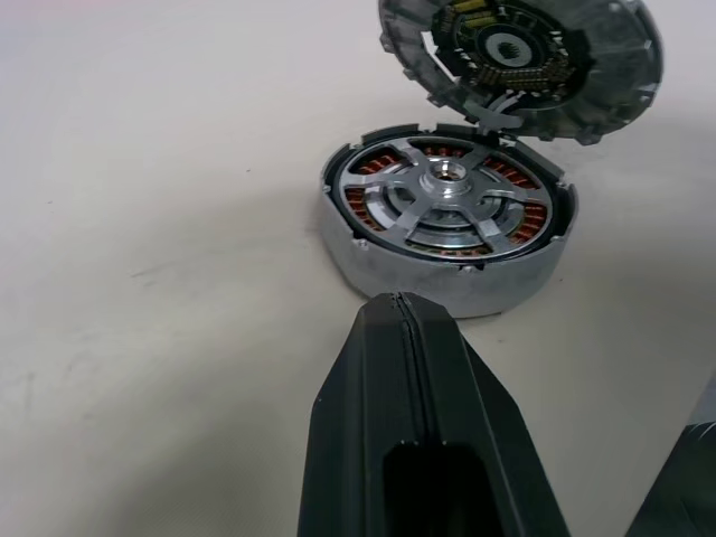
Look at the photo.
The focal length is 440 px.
[request] Estimate how far from the lens the motor housing at pixel (x=448, y=218) is. Roughly is fine. Write numbers in words.
[reply] fourteen centimetres
[request] How far does the camera sit from the lid at pixel (x=520, y=57)? Roughly is fine. Write numbers in words.
[reply] thirteen centimetres
[request] Estimate how far from the lens the surface at (x=65, y=418) is. Roughly is fine. Write numbers in words.
[reply] twelve centimetres
[request] Find the depth of the spoked rotor at pixel (x=453, y=178). Roughly is fine. Write numbers in words.
[reply] fifteen centimetres
